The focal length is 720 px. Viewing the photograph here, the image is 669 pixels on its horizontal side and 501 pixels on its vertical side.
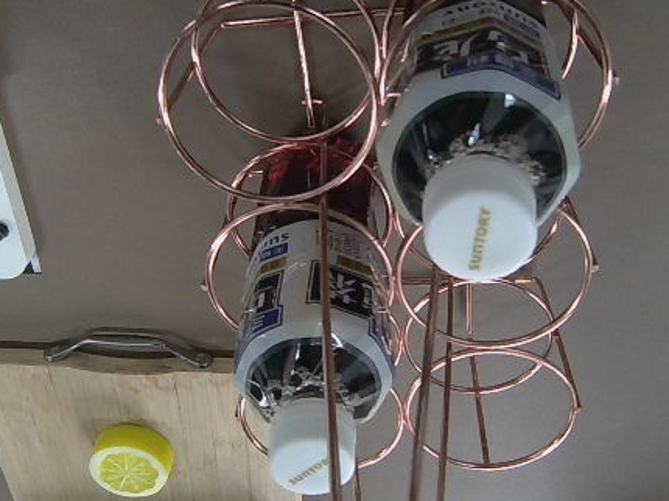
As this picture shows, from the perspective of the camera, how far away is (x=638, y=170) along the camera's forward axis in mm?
419

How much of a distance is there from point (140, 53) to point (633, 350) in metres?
0.37

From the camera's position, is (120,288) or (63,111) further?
(120,288)

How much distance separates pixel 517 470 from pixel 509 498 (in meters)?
0.04

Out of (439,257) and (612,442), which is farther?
(612,442)

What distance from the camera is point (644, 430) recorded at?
541 millimetres

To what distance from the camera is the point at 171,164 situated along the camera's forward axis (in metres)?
0.44

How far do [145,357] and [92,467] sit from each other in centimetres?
10.2

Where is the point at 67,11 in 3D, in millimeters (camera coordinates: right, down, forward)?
(-144, -129, 388)

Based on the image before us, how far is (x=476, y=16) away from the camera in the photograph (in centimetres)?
28.7

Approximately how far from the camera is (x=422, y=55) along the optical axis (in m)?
0.28

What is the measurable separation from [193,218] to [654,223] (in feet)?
0.94

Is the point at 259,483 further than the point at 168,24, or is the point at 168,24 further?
the point at 259,483

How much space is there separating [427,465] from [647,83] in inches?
13.42

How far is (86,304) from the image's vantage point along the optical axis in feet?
1.67

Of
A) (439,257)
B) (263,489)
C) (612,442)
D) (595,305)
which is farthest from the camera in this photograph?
(263,489)

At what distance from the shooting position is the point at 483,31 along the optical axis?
0.894 feet

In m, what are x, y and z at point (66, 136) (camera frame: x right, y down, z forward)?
(-0.160, -0.068, 0.432)

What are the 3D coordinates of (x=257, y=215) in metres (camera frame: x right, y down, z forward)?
(-0.044, -0.020, 0.414)

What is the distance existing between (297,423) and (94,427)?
334 mm

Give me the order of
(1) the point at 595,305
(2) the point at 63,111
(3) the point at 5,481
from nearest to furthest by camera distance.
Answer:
(2) the point at 63,111, (1) the point at 595,305, (3) the point at 5,481

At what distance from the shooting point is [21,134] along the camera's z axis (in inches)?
17.08

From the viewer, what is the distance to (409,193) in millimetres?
267
